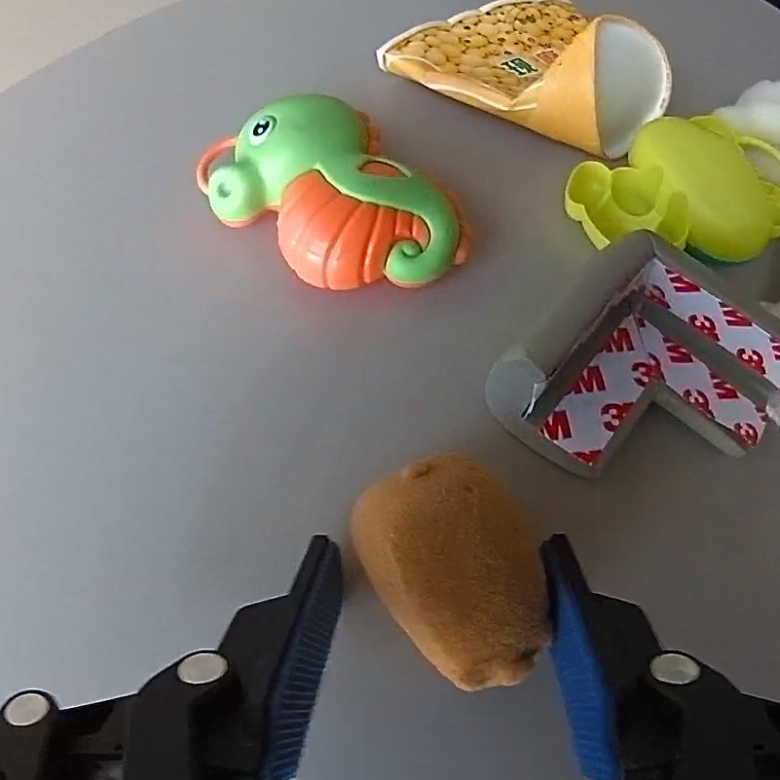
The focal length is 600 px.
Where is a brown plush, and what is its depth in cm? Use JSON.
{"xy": [442, 538], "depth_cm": 9.9}
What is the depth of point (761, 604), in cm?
13.2
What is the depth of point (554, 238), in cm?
17.3
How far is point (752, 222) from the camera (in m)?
0.154
